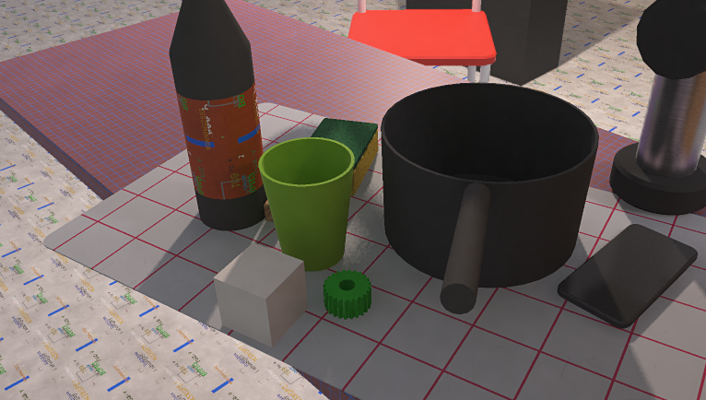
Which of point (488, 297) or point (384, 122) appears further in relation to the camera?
point (384, 122)

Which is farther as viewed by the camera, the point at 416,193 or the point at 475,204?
the point at 416,193

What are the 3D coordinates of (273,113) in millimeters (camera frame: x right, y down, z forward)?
(-110, -119, 926)

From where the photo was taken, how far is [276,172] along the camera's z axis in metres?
0.64

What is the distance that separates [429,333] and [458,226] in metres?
0.13

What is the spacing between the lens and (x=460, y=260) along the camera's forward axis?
433 mm

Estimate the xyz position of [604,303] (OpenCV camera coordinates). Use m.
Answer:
(0.217, 0.090, 0.586)

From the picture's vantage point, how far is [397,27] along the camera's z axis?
2128mm

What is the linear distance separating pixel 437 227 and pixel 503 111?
195 mm

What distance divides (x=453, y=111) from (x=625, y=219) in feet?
0.69

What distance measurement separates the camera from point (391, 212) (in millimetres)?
648

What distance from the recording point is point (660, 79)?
66.3 cm

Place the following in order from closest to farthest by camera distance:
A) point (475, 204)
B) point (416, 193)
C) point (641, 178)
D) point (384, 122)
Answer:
1. point (475, 204)
2. point (416, 193)
3. point (384, 122)
4. point (641, 178)

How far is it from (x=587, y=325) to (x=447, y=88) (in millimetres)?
282

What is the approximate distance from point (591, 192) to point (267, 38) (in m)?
0.66

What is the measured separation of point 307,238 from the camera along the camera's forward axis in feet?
2.02

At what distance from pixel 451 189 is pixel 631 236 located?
21.7 cm

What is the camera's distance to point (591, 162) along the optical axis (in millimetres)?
590

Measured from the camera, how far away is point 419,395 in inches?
20.45

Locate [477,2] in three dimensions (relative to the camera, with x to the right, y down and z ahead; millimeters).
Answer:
(409, -648, 2205)

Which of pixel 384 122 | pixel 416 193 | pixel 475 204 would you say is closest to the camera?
pixel 475 204

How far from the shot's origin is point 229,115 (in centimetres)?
63.2
